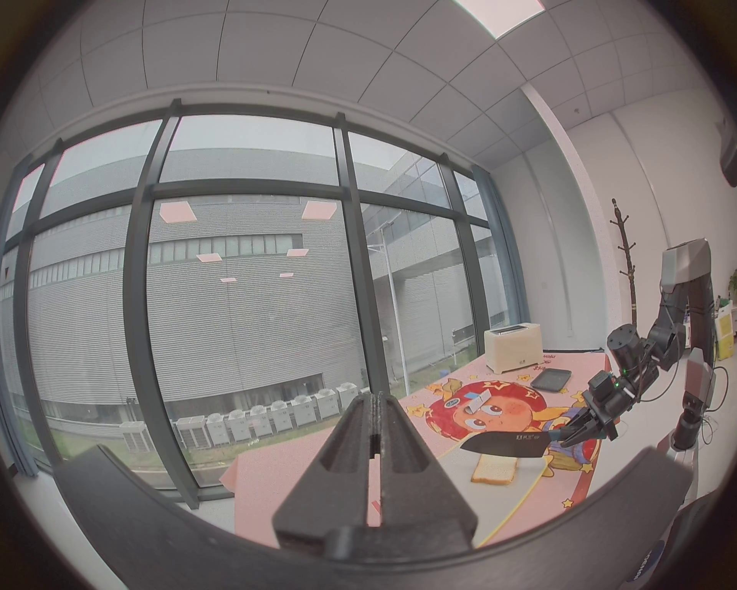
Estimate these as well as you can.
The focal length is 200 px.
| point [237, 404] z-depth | 100.7 cm |
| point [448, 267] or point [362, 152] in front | point [362, 152] |
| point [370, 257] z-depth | 155.1 cm |
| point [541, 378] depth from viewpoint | 51.7 cm |
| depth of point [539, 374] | 54.4 cm |
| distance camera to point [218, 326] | 103.2 cm |
